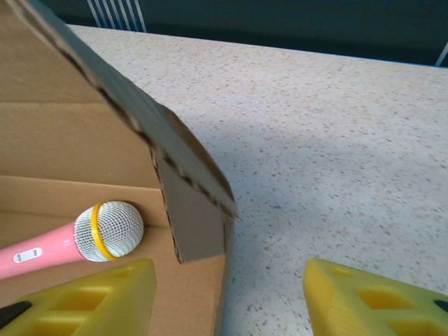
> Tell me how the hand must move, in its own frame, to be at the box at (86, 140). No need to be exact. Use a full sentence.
94 mm to the left, 10 mm up and 103 mm forward to get there.
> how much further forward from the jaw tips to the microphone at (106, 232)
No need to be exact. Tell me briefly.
Around 106 mm to go.
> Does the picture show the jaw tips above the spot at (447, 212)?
Nope.
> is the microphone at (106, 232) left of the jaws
Yep.
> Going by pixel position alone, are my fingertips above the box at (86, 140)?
Nope.
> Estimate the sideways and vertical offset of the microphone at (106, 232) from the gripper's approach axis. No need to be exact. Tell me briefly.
You'd move 97 mm to the left and 69 mm down.
